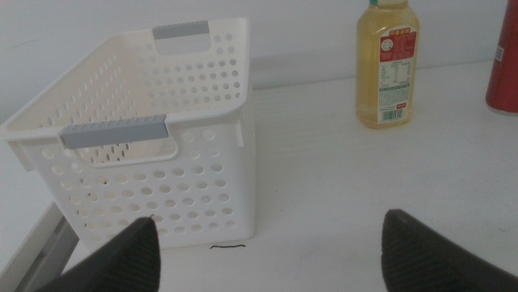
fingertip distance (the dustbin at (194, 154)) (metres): 0.155
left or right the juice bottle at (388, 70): right
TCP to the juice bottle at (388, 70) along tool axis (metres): 0.309
